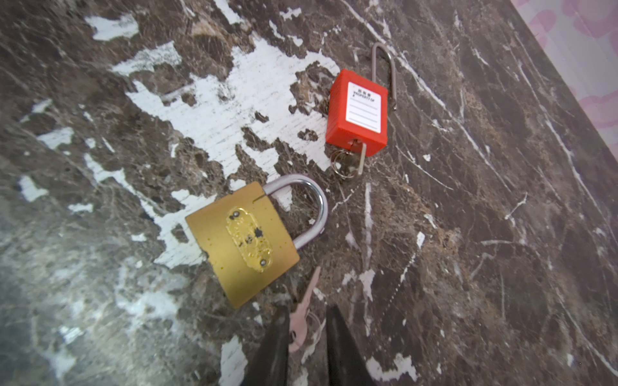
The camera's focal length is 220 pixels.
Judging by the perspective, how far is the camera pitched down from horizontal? 65°
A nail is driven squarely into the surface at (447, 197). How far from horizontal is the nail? 90°
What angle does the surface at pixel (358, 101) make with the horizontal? 1°
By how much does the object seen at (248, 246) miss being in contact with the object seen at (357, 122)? 33 millimeters
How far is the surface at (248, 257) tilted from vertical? 85°
